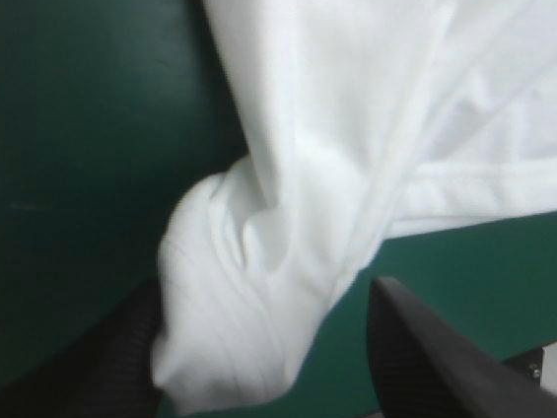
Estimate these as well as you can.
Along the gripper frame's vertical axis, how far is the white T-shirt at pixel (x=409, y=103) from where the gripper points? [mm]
45 mm up
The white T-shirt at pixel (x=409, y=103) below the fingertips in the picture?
no
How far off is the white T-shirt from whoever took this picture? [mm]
approximately 138 mm
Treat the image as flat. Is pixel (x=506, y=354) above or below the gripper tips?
below
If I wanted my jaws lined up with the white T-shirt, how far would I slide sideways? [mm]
38 mm to the right
